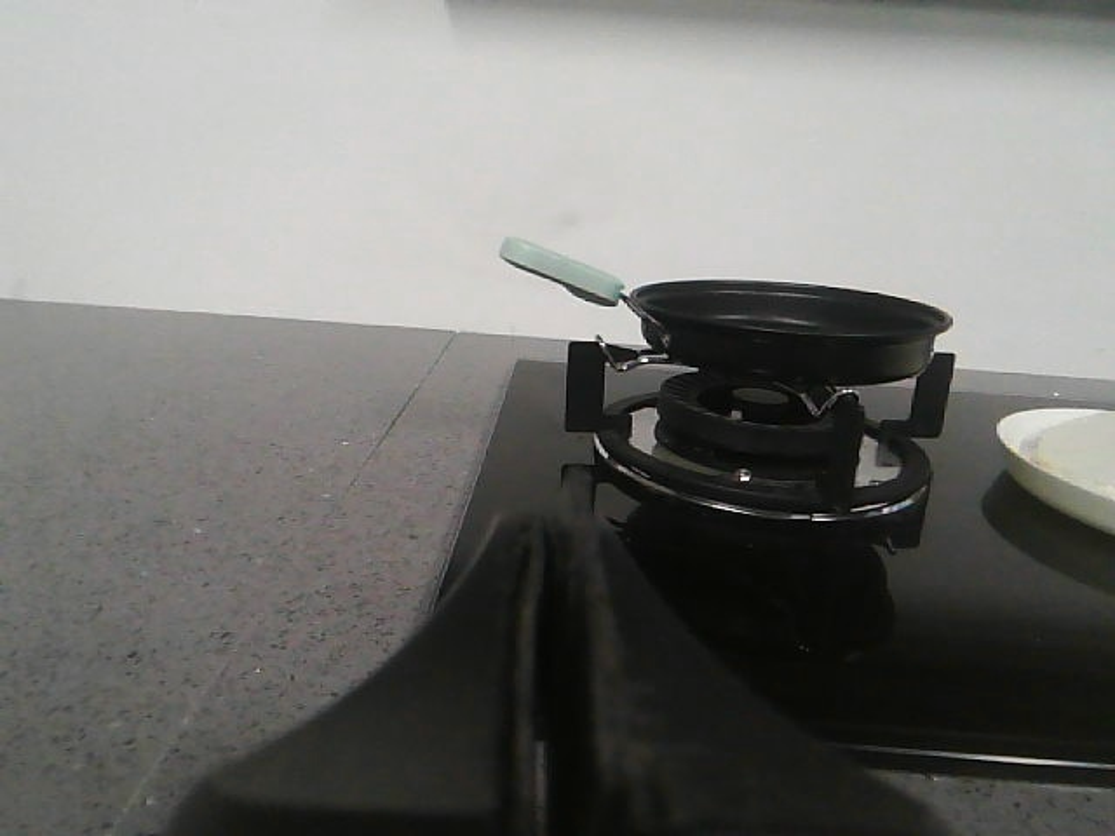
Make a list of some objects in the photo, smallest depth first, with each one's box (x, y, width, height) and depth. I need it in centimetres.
1. black gas stove: [443, 343, 672, 442]; 37.0 cm
2. black frying pan: [500, 239, 451, 146]; 37.7 cm
3. white plate: [997, 409, 118, 126]; 50.2 cm

